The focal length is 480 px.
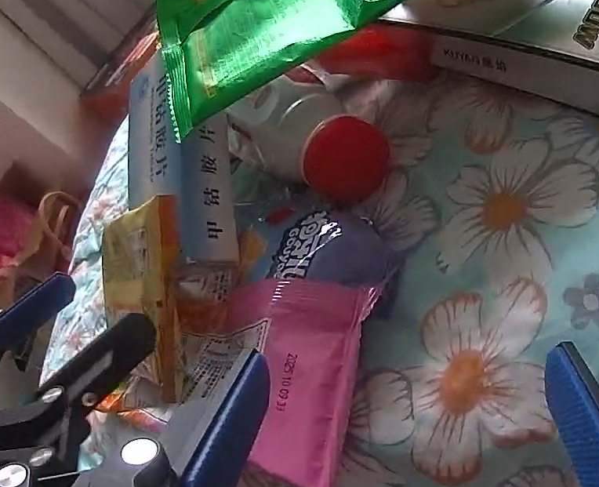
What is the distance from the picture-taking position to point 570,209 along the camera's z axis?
0.15 meters

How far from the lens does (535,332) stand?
0.14 metres

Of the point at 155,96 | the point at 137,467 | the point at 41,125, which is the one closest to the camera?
the point at 137,467

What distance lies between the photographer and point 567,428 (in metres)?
0.09

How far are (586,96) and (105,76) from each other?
1366 mm

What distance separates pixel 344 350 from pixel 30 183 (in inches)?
59.34

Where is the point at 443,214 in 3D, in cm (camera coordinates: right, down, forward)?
(5.9, -1.2, 19.3)

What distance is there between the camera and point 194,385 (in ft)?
0.73

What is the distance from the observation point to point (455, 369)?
0.512 feet

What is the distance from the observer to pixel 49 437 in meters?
0.13

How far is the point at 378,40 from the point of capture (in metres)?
0.23

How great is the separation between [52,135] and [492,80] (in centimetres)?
140.5

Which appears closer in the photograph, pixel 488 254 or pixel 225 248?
pixel 488 254

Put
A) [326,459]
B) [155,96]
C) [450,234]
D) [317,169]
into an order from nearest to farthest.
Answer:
[326,459]
[450,234]
[317,169]
[155,96]

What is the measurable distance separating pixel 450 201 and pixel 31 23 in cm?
157.2

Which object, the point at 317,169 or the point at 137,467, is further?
the point at 317,169

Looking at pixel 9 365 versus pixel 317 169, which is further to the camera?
pixel 9 365

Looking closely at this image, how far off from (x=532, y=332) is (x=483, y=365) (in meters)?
0.02

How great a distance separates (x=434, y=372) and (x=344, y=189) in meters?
0.10

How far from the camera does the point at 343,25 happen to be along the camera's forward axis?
17.8cm

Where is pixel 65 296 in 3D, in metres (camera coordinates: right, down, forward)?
(-0.131, 0.028, 0.243)

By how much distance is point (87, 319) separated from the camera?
37.5 cm

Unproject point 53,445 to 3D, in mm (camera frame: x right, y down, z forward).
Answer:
(-78, 60, 125)
